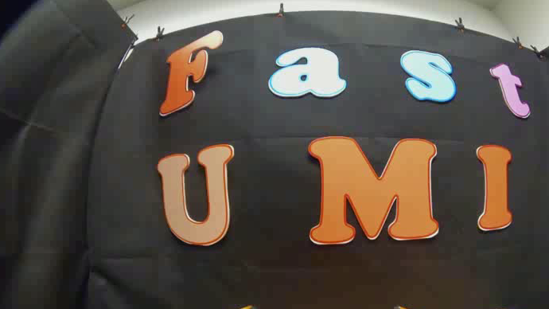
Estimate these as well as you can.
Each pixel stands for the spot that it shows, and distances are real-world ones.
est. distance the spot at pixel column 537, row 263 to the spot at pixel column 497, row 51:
1.04 m
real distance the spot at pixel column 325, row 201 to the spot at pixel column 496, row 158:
0.59 m
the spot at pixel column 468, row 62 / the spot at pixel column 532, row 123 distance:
0.39 m
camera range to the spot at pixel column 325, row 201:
0.64 m
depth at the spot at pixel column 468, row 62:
0.72 m
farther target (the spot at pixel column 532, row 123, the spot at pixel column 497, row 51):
The spot at pixel column 497, row 51
